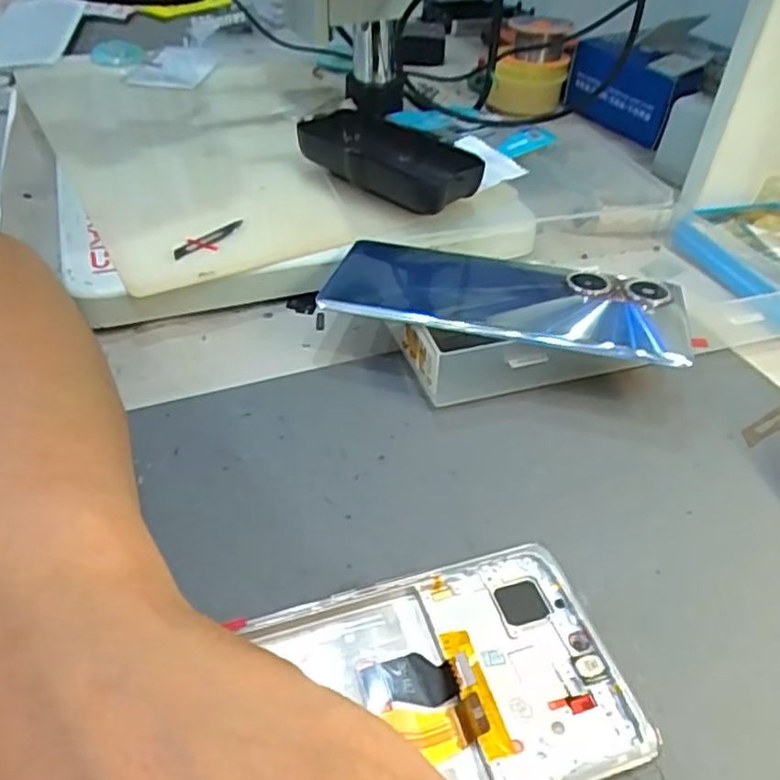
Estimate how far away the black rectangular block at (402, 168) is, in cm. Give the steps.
Opposite edges: (303, 120), (470, 196)
Physical size ≈ 10.5 cm
Apparent size = √((470 − 303)² + (196 − 120)²) = 183 px
Focal length ≈ 660 px
Distance from the camera = focal length × physical size / apparent size = 660 × 10.5 / 183 = 37.9 cm
